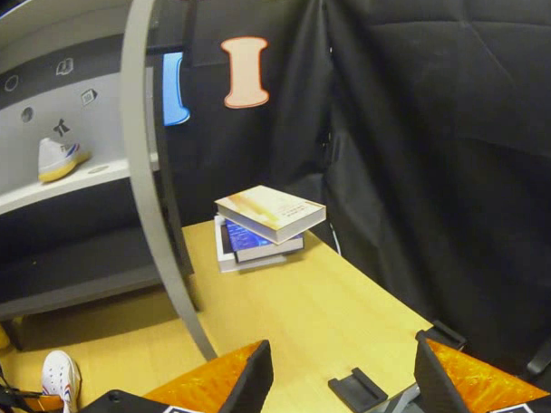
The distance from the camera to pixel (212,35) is 78.1 cm.
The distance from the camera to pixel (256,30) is 84.5 cm.
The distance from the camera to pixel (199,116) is 86.0 cm.
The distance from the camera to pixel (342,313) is 52.7 cm.
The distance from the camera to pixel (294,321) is 52.1 cm.
